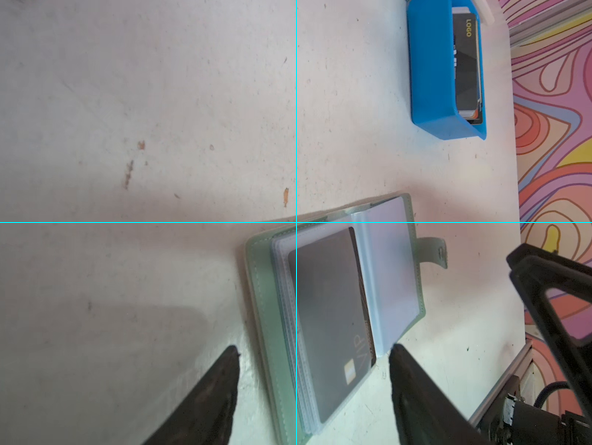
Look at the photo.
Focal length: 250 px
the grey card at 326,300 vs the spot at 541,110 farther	The spot at 541,110
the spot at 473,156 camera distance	0.342m
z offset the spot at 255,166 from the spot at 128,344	0.033m
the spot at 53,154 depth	0.083m
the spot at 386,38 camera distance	0.206m
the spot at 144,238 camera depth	0.096m
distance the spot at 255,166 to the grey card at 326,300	0.076m
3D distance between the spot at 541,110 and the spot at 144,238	0.859m
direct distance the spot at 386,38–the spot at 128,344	0.258m
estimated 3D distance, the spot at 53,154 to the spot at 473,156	0.430m
